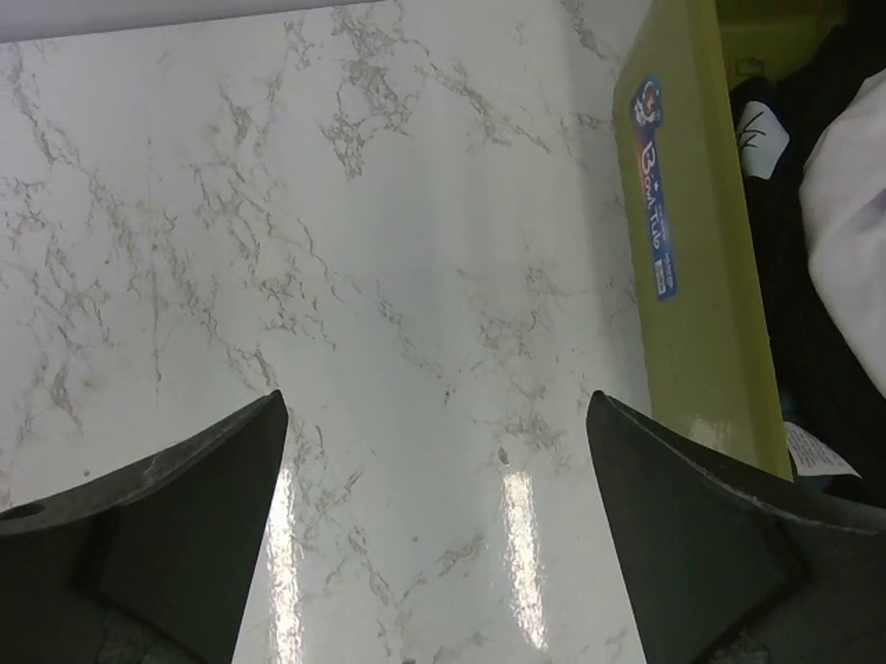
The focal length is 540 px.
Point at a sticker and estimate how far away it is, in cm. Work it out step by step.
Location: (647, 111)
Opposite edges: (644, 80), (661, 299)
Apparent size = √((661 − 644)² + (299 − 80)²) = 220 px
Real size ≈ 12.1 cm
Distance from the camera = focal length × real size ÷ apparent size = 540 × 12.1 ÷ 220 = 29.7 cm
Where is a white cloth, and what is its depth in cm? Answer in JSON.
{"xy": [845, 183], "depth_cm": 27.4}
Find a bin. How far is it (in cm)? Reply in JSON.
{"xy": [697, 47], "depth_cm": 22.2}
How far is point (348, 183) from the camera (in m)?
0.39
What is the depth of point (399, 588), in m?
0.36
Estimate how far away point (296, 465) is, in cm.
37.0
